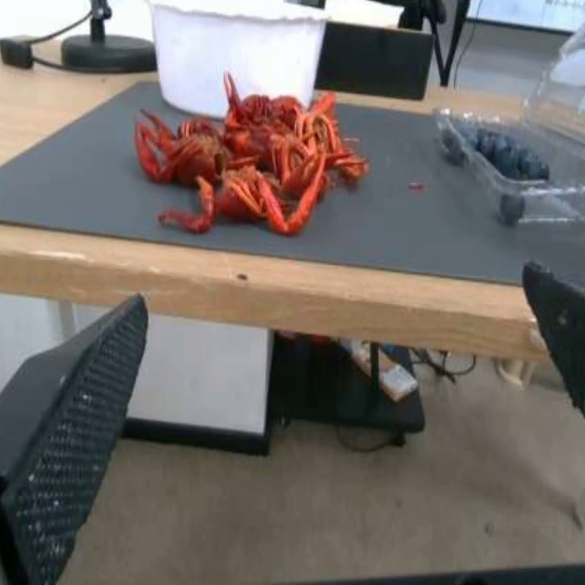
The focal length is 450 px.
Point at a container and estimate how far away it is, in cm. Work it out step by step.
Location: (268, 44)
Edge pixels: (157, 59), (318, 59)
Size in pixels = 318 − 157 = 161 px
Real size ≈ 18.5 cm
Depth = focal length × real size / size in pixels = 450 × 18.5 / 161 = 51.7 cm
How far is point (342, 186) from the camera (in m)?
0.383
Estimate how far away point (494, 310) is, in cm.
25.6
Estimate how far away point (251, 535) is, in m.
1.024
